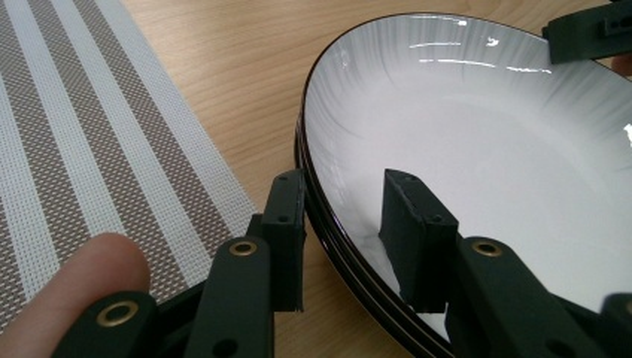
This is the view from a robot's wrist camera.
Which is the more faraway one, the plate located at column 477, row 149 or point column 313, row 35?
point column 313, row 35

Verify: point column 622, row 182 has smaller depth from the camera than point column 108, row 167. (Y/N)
N

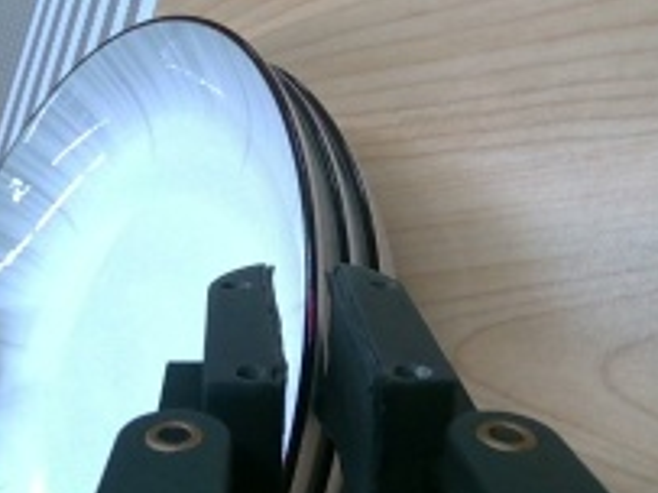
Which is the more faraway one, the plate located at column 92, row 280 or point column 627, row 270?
the plate located at column 92, row 280

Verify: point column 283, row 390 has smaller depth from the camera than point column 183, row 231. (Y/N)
Y

